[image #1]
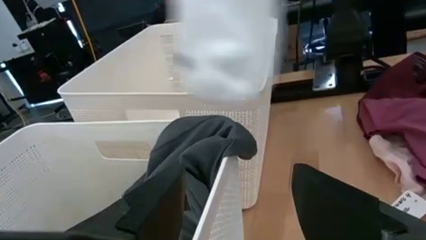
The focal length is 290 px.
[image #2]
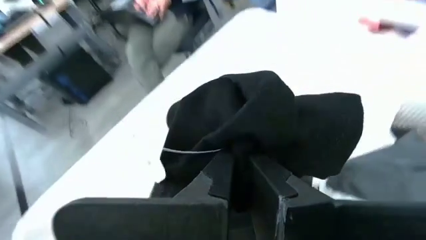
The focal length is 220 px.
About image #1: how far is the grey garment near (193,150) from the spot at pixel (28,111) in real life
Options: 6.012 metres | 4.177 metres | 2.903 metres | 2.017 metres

4.177 metres

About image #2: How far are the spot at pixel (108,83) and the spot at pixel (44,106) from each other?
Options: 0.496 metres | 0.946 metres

0.946 metres

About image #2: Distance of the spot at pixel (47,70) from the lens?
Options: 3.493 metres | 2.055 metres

2.055 metres

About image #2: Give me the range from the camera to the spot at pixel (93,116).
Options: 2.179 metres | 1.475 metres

2.179 metres

